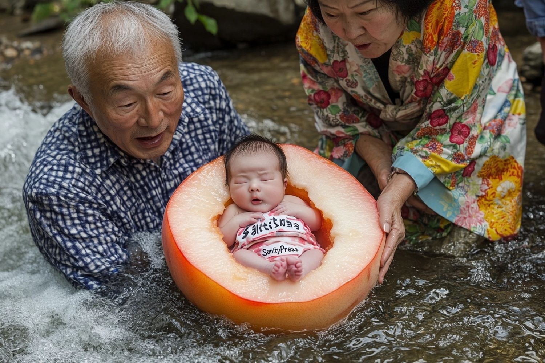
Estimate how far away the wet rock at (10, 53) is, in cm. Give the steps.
Edges: (2, 52), (18, 52)
Actual size ≈ 15.8 cm
Size in pixels = 18 - 2 = 16 px
Focal length ≈ 580 px
Distance = focal length × actual size / size in pixels = 580 × 15.8 / 16 = 572.8 cm
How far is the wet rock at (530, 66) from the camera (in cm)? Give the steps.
Edges: (537, 41), (530, 83)
Actual size ≈ 30.3 cm
Size in pixels = √((537 - 530)² + (83 - 41)²) = 43 px
Distance = focal length × actual size / size in pixels = 580 × 30.3 / 43 = 408.7 cm
